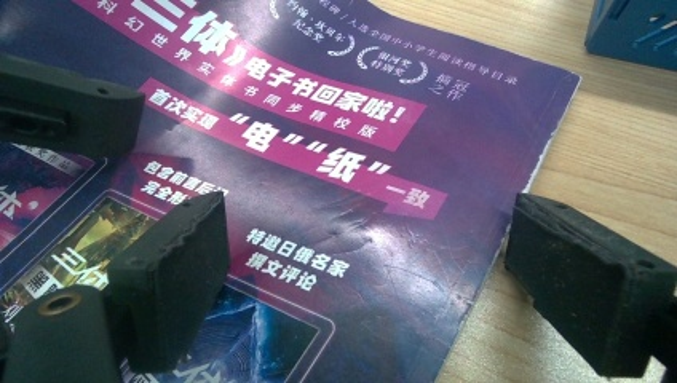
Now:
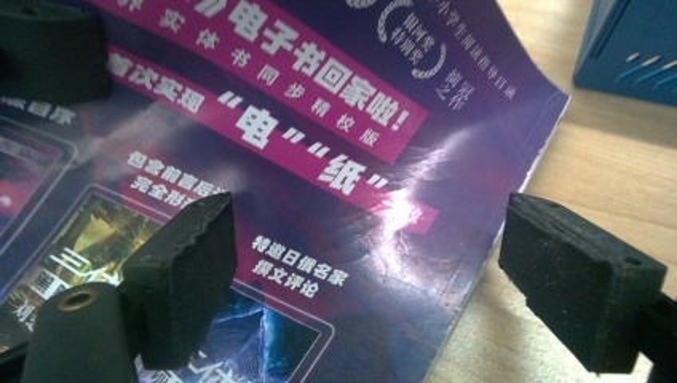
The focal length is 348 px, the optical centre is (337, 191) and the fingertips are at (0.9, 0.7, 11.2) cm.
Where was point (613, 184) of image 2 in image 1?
[632, 158]
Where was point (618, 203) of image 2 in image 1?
[638, 179]
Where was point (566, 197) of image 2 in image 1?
[581, 172]
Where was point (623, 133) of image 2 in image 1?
[641, 102]
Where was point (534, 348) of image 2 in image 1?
[551, 339]
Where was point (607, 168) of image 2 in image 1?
[625, 140]
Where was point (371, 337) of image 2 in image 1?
[376, 334]
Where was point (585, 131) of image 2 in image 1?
[599, 101]
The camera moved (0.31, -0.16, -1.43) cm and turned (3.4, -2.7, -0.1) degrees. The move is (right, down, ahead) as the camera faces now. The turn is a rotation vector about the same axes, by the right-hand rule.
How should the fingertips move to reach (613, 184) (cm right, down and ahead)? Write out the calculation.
In image 1: (632, 158)
Lens distortion: small
Corrected for the turn = (632, 158) rotated by (-3.4, 2.7, 0.1) degrees = (660, 178)
Shift in x = 660 - 613 = 47 px
Pixels from centre = 660 - 337 = 323 px
Depth = (focal length · move right - pixels from centre · move ahead) / shift = (348 · 0.31 - 323 · (-1.43)) / 47 = (107.88 - (-461.89)) / 47 = 569.77 / 47 = 12.1 cm
Right of the camera = (x - centre x) · depth / focal length = (613 - 337) · 12.1 / 348 = 9.6 cm
Down from the camera = (y - centre y) · depth / focal length = (184 - 191) · 12.1 / 348 = -0.2 cm
Offset = (right, down, depth) - fingertips = (9.6, -0.2, 12.1) - (0.9, 0.7, 11.2) = (8.7, -0.9, 0.9) cm
Between the fingers? no
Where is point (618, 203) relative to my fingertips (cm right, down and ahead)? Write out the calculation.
In image 1: (638, 179)
Lens distortion: small
Corrected for the turn = (638, 179) rotated by (-3.4, 2.7, 0.1) degrees = (668, 200)
Shift in x = 668 - 618 = 50 px
Pixels from centre = 668 - 337 = 331 px
Depth = (focal length · move right - pixels from centre · move ahead) / shift = (348 · 0.31 - 331 · (-1.43)) / 50 = (107.88 - (-473.33)) / 50 = 581.21 / 50 = 11.6 cm
Right of the camera = (x - centre x) · depth / focal length = (618 - 337) · 11.6 / 348 = 9.4 cm
Down from the camera = (y - centre y) · depth / focal length = (203 - 191) · 11.6 / 348 = 0.4 cm
Offset = (right, down, depth) - fingertips = (9.4, 0.4, 11.6) - (0.9, 0.7, 11.2) = (8.5, -0.3, 0.4) cm
Between the fingers? no
